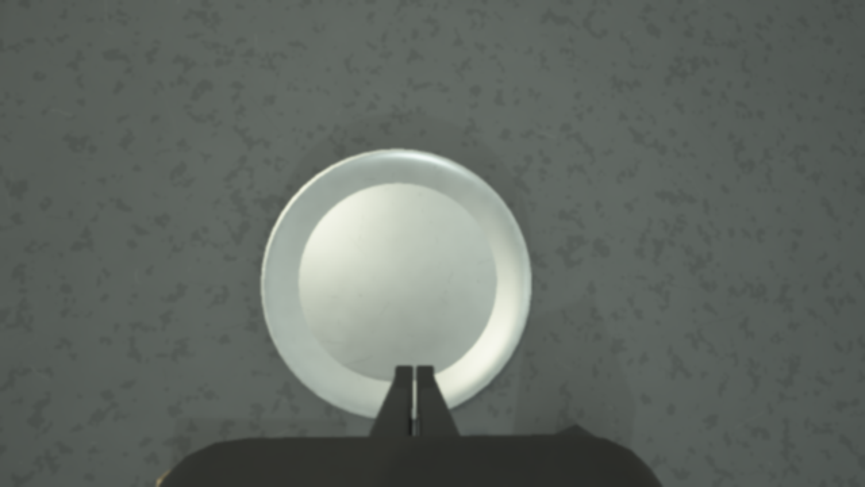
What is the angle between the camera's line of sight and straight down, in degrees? 10°
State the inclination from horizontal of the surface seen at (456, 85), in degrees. 0°
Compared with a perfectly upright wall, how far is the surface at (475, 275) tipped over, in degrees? 90°
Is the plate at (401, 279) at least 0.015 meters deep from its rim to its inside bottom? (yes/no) no
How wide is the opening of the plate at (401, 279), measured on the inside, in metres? 0.160 meters
